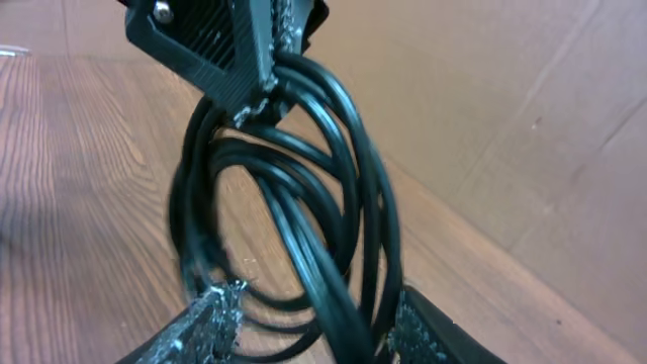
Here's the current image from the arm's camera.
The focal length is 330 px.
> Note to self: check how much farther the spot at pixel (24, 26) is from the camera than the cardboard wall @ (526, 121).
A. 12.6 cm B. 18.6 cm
A. 12.6 cm
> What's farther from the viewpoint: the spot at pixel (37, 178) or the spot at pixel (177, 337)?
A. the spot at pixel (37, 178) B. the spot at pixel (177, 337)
A. the spot at pixel (37, 178)
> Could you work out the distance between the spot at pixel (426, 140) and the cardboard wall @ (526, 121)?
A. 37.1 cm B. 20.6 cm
B. 20.6 cm
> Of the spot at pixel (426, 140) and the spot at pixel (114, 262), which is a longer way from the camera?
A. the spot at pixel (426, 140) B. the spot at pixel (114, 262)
A. the spot at pixel (426, 140)
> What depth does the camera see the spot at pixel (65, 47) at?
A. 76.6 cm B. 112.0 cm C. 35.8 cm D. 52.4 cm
A. 76.6 cm
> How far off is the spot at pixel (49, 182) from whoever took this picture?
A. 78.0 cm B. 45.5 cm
B. 45.5 cm
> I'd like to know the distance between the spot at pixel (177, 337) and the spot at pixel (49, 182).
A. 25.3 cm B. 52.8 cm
B. 52.8 cm
